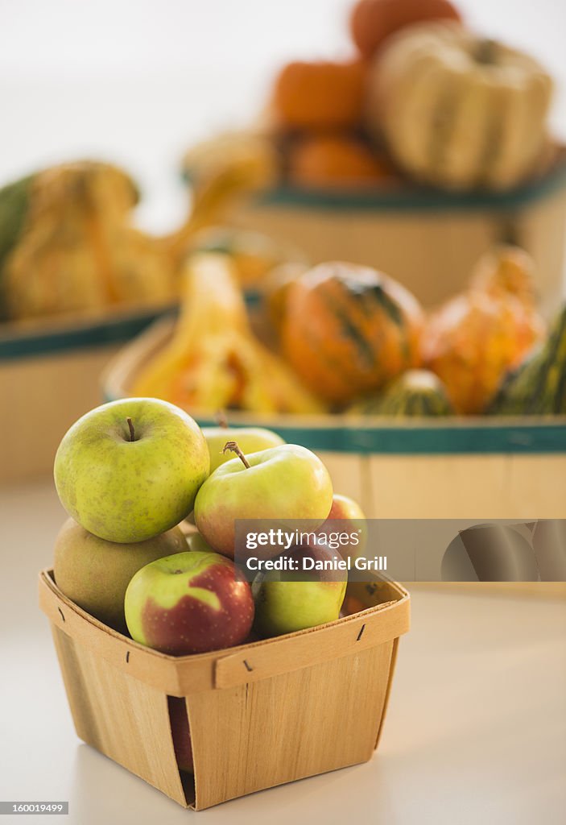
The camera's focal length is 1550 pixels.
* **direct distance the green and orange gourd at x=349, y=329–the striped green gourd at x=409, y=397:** 98 millimetres
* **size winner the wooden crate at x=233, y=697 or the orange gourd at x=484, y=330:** The wooden crate
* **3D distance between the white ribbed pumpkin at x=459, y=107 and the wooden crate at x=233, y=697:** 824 millimetres
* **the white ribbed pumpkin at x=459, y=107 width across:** 146 millimetres
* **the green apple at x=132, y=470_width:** 77 millimetres
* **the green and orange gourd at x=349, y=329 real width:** 99 millimetres
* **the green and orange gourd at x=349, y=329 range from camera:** 1086 millimetres
